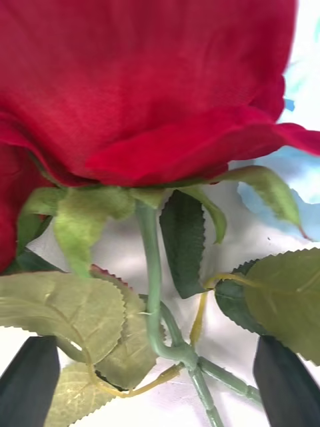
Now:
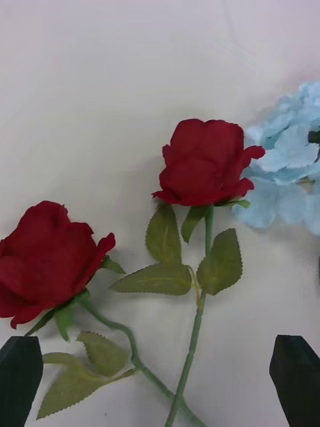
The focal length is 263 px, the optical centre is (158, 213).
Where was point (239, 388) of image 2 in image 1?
out of view
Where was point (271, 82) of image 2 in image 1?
out of view
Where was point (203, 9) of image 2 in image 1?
out of view
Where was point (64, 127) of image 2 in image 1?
out of view
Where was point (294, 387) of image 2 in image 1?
on the gripper
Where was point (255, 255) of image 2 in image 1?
out of view
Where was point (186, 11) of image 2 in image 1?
out of view
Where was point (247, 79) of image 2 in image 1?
out of view
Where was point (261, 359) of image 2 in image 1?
out of view
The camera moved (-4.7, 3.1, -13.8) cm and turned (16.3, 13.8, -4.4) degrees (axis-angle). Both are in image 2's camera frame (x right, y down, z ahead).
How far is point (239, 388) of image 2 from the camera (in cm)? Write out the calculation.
In image 1: out of view, so can't triangulate
Depth ≈ 24.4 cm
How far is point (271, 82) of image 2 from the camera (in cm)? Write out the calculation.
In image 1: out of view, so can't triangulate
Depth ≈ 29.6 cm
